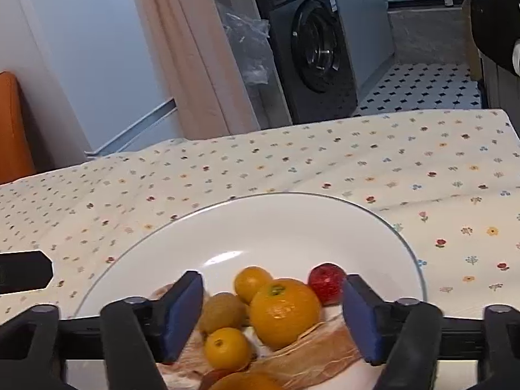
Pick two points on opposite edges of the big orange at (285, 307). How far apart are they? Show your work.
Real span ≈ 3.8 cm
Opposite edges: (254, 332), (311, 289)
Span in pixels = √((311 − 254)² + (332 − 289)²) = 71 px
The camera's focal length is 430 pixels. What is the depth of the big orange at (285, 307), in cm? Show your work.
Depth = focal length × real span ÷ span in pixels = 430 × 3.8 ÷ 71 = 23.0 cm
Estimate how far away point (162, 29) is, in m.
1.166
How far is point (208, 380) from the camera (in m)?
0.197
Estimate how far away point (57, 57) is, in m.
0.942
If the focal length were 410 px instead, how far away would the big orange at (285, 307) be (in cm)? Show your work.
Depth = focal length × real span ÷ span in pixels = 410 × 3.8 ÷ 71 = 21.9 cm
